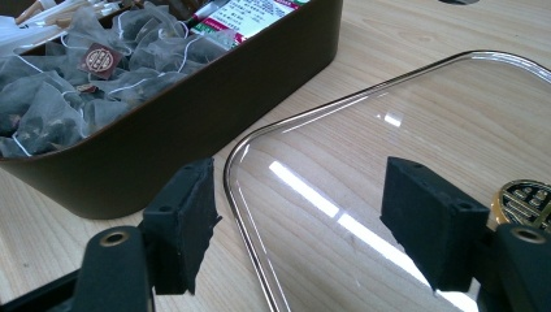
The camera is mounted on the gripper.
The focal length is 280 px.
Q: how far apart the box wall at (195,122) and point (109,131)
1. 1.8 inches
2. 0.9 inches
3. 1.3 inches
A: 1
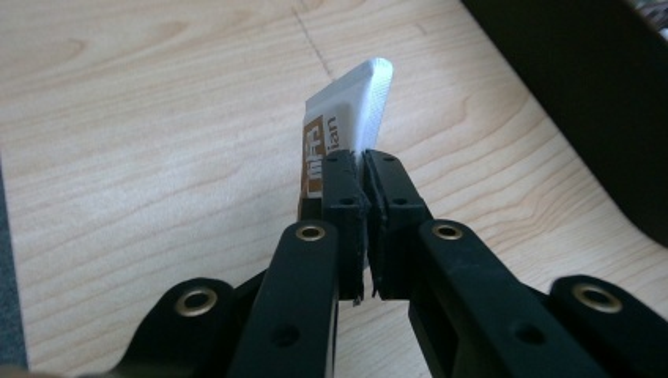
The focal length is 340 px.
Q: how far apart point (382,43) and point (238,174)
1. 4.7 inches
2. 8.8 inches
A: 1
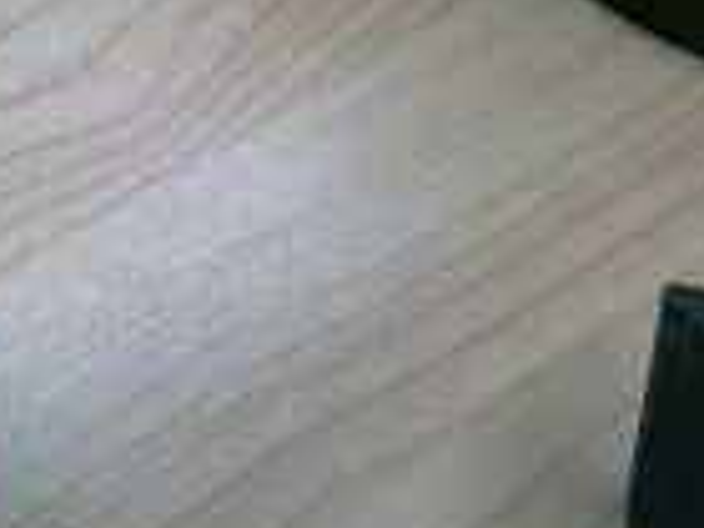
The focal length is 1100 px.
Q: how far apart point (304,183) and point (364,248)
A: 0.4 inches
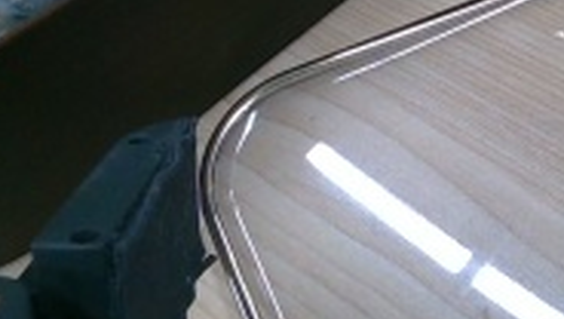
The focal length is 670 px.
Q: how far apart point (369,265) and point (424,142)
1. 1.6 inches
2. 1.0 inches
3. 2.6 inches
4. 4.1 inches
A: 1
